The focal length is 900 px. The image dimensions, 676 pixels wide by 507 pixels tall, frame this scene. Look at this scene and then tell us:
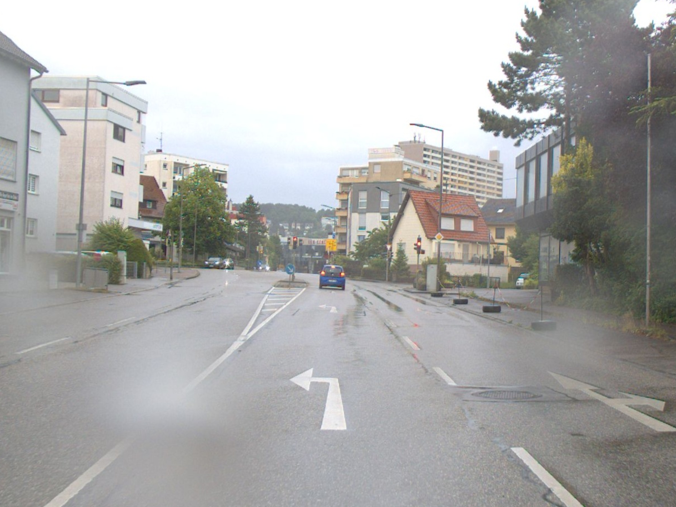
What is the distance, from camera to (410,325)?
22060 mm

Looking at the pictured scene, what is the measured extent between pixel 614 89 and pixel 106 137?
60386mm

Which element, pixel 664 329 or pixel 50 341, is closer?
pixel 50 341

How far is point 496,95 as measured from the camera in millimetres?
33754

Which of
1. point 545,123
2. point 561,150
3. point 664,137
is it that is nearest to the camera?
point 664,137

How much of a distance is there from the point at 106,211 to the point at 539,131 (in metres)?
48.4

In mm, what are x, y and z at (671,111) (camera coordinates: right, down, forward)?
(7986, -3248, 21148)

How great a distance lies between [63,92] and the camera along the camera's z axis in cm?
7855

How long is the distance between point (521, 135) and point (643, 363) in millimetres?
23515

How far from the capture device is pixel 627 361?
14.3 m

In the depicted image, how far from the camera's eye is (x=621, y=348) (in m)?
16.3

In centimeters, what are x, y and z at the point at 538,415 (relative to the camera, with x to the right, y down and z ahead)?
(206, 158, 909)

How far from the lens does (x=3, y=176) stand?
131 ft

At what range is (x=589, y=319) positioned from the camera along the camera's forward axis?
2524 centimetres

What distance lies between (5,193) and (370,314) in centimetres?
2073

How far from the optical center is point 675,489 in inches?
241

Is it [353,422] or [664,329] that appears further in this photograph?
[664,329]

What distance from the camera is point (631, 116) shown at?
2192 centimetres

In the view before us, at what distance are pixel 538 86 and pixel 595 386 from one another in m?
25.5

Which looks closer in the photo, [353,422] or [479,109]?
[353,422]

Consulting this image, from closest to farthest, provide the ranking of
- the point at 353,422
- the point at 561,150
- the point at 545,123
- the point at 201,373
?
the point at 353,422 < the point at 201,373 < the point at 545,123 < the point at 561,150

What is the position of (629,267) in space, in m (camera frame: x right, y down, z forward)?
(9.78, 0.47, 29.69)

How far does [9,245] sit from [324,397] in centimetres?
3418
